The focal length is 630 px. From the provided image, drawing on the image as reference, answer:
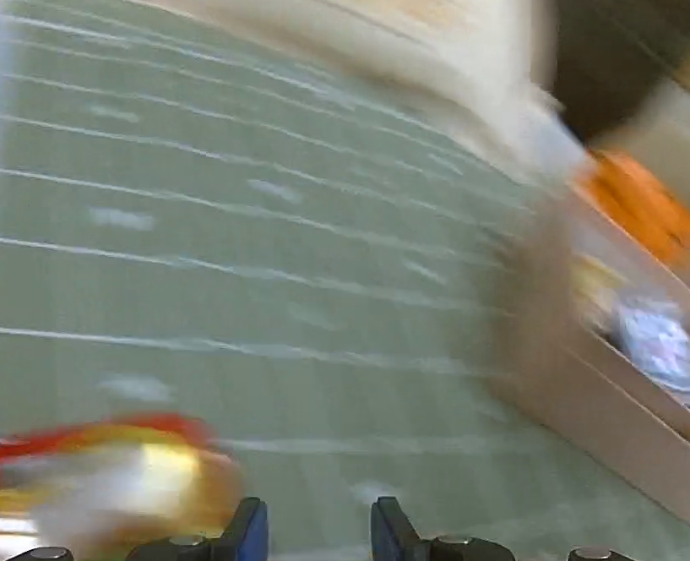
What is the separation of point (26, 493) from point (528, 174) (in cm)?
60.3

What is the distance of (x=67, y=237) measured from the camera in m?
0.274

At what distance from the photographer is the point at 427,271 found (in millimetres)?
413

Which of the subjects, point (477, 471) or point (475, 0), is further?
point (475, 0)

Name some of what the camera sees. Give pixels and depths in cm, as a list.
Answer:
- green checked tablecloth (163, 242): 30.5 cm

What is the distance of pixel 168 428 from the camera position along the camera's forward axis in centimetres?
23.0

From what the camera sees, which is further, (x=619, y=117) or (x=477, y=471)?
(x=619, y=117)

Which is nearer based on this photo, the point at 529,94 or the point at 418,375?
the point at 418,375

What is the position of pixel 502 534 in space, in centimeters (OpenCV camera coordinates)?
(7.9, 12.2, 28.4)

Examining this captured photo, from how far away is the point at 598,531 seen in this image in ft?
1.056

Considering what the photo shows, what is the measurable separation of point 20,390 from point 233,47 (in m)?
0.387

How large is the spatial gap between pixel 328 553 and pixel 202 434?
69 mm

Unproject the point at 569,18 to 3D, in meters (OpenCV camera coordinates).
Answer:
(0.721, -0.859, 1.824)

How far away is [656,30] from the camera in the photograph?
1566 mm

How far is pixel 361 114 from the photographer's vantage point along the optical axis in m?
0.540

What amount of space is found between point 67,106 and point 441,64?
1.220ft

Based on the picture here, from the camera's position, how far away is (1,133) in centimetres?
30.1

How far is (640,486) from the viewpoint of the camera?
14.55 inches
